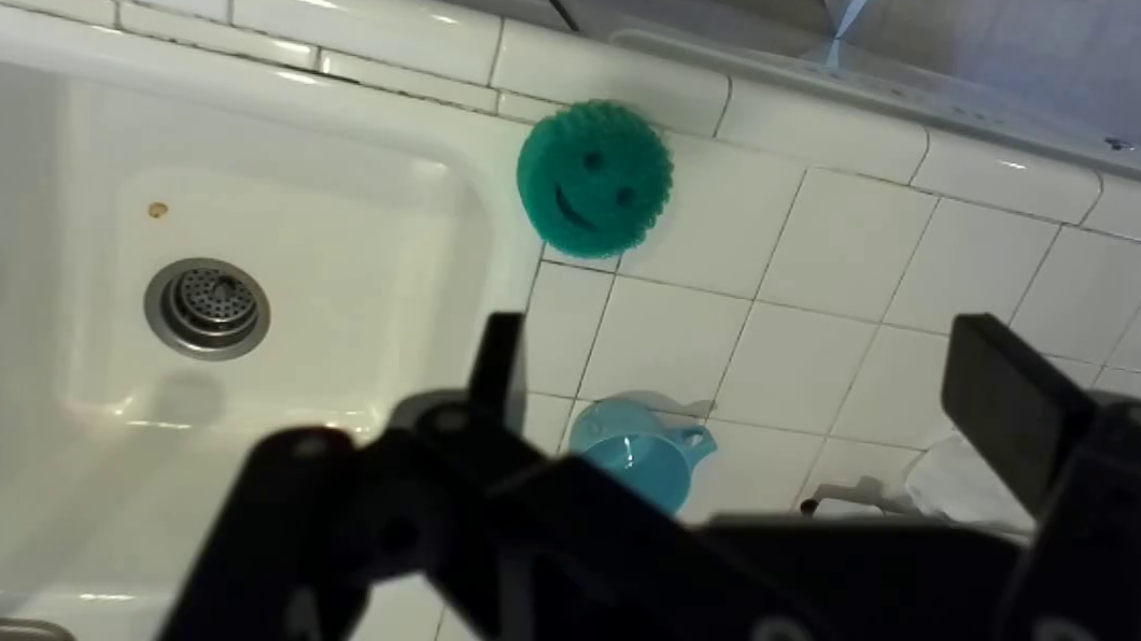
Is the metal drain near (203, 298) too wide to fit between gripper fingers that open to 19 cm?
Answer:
No
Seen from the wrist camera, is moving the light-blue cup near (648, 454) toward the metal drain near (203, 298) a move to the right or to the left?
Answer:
left
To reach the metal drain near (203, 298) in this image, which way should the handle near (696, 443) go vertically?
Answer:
up
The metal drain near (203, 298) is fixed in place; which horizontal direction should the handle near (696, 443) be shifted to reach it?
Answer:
left
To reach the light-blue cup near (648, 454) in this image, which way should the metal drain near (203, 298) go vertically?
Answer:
down
